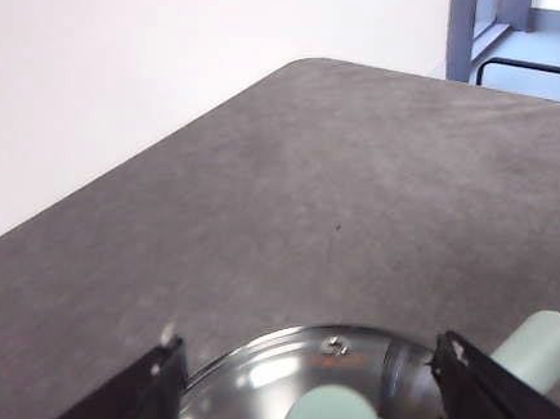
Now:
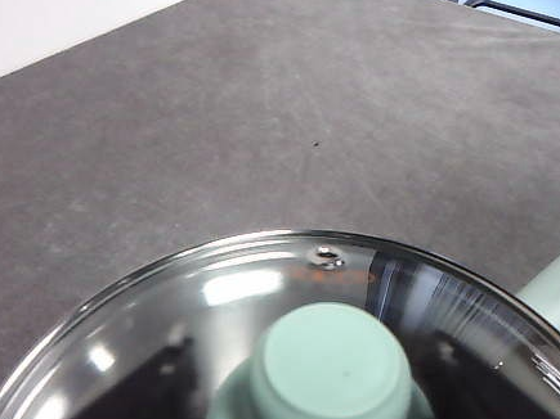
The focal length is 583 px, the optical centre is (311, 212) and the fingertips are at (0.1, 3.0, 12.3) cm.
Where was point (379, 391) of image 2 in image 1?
out of view
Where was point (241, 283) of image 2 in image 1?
[276, 369]
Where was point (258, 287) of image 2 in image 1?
[287, 371]
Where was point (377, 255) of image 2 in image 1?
[371, 340]
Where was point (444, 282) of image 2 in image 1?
[423, 359]
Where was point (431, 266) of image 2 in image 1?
[411, 346]
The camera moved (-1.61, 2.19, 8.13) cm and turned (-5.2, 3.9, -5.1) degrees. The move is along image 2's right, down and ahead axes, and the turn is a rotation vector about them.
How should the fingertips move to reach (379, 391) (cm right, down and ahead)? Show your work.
Match in image 1: out of view, so can't triangulate
Estimated depth ~ 11.0 cm
Right of the camera = (x - centre x) * depth / focal length = (379 - 311) * 11.0 / 583 = 1.3 cm
Down from the camera = (y - centre y) * depth / focal length = (391 - 212) * 11.0 / 583 = 3.4 cm
Offset = (right, down, depth) - fingertips = (1.3, 3.4, 11.0) - (0.1, 3.0, 12.3) = (1.2, 0.4, -1.3) cm
Would the fingertips close on that exact spot? yes
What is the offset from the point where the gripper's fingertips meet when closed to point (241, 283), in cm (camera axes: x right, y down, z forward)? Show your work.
Match in image 1: (276, 369)
Lens distortion: small
Corrected for the turn = (276, 369) rotated by (5.2, -3.9, 5.1) degrees = (226, 309)
Shift in y = 309 - 283 = 26 px
Pixels from centre = 309 - 212 = 97 px
Depth = (focal length * move down - pixels from centre * move ahead) / shift = (583 * 2.19 - 97 * 8.13) / 26 = (1276.77 - 788.61) / 26 = 488.16 / 26 = 18.8 cm
Right of the camera = (x - centre x) * depth / focal length = (241 - 311) * 18.8 / 583 = -2.3 cm
Down from the camera = (y - centre y) * depth / focal length = (283 - 212) * 18.8 / 583 = 2.3 cm
Offset = (right, down, depth) - fingertips = (-2.3, 2.3, 18.8) - (0.1, 3.0, 12.3) = (-2.4, -0.7, 6.5) cm
Would the fingertips close on that exact spot? no
